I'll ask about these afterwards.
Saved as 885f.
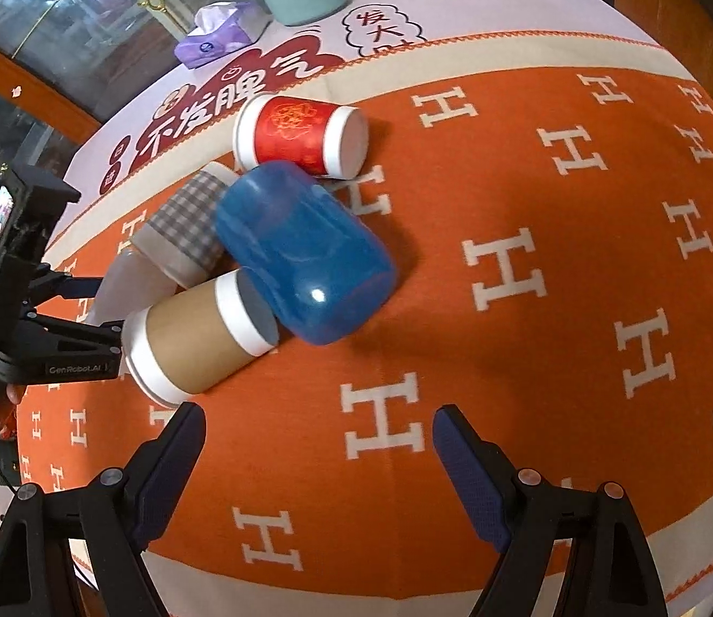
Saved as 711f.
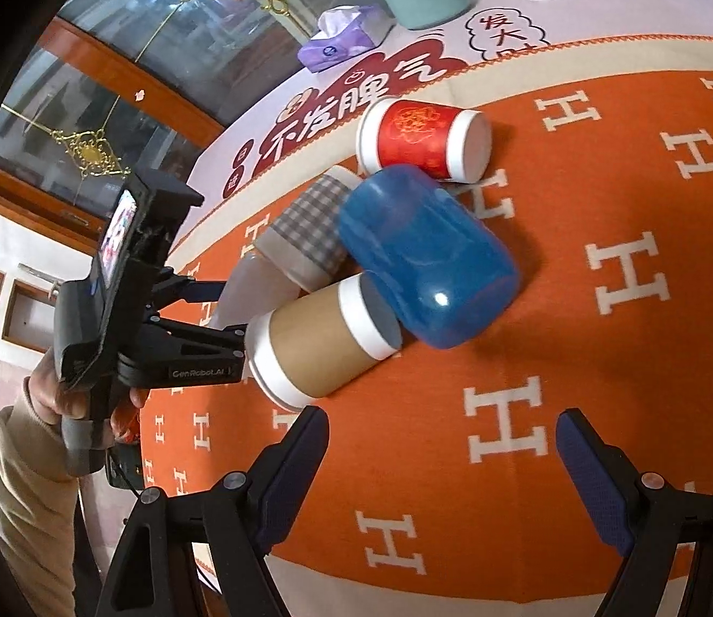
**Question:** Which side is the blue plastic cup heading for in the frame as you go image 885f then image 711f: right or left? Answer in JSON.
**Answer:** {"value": "right"}

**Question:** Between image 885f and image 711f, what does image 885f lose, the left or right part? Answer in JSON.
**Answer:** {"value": "left"}

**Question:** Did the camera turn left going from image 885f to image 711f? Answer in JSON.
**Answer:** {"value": "yes"}

